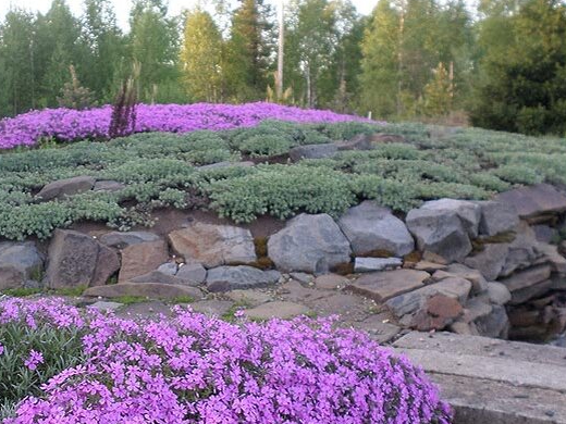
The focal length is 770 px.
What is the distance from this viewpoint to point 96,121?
10.5 m

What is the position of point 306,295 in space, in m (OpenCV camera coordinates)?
(0.15, 0.56, 5.20)

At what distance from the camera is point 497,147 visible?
999cm

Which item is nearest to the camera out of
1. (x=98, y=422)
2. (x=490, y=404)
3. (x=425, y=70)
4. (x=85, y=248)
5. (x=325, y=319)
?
(x=98, y=422)

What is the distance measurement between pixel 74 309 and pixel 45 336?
166 mm

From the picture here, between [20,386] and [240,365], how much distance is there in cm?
62

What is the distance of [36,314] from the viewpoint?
2.38 m

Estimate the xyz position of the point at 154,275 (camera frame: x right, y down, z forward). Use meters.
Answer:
(-0.90, 0.44, 5.30)

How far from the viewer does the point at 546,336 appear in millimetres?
6310

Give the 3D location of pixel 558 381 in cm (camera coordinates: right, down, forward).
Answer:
(111, 69, 324)

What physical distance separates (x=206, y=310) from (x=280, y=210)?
5.46 feet

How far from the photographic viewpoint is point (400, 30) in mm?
33242

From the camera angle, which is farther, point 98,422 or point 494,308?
point 494,308

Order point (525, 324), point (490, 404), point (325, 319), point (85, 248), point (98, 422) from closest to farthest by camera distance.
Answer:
point (98, 422), point (490, 404), point (325, 319), point (85, 248), point (525, 324)

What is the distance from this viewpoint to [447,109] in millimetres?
25655

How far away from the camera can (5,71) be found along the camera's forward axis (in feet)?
43.9

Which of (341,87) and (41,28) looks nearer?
(41,28)

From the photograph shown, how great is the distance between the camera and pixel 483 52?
114 ft

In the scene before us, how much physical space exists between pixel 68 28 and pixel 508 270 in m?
11.3

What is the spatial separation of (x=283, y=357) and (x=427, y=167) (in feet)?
18.7

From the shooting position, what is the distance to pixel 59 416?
5.65 feet

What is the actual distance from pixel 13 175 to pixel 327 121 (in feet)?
20.9

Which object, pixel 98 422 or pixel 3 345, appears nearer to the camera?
pixel 98 422
